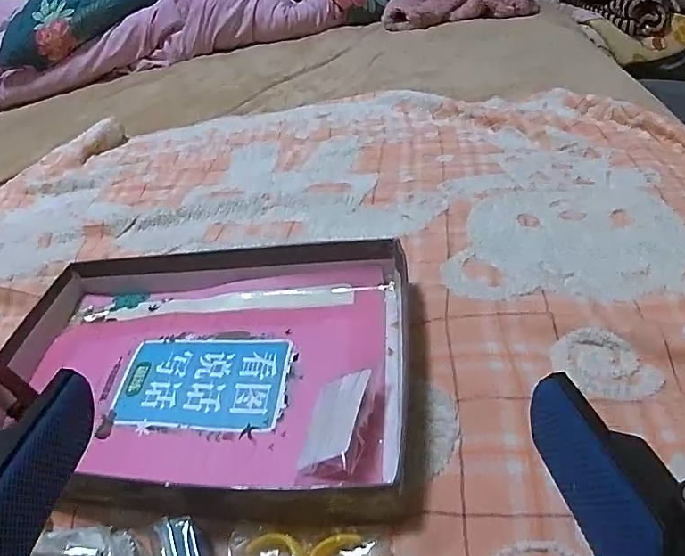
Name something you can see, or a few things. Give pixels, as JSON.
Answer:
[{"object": "small clear packet", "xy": [340, 427]}]

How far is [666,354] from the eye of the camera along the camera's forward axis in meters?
0.32

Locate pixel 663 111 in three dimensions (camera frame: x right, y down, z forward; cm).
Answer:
(47.4, -23.0, 67.5)

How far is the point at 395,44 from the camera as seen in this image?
1200mm

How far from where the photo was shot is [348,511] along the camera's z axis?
258 mm

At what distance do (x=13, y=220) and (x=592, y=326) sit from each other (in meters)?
0.72

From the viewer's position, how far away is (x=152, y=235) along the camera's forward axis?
0.56 meters

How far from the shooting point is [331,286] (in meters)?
0.44

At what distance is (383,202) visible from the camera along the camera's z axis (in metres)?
0.56

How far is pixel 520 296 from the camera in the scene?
1.306ft

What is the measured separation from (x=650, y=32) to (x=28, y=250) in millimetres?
1580

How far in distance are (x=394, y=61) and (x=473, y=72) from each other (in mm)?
200

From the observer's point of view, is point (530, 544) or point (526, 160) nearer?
point (530, 544)

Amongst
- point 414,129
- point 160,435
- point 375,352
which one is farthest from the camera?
point 414,129

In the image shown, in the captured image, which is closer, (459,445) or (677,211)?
(459,445)

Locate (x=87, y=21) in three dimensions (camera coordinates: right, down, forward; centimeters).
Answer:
(-75.1, -74.7, 136.2)

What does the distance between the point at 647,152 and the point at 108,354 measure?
1.954 ft

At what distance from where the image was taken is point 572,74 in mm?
852
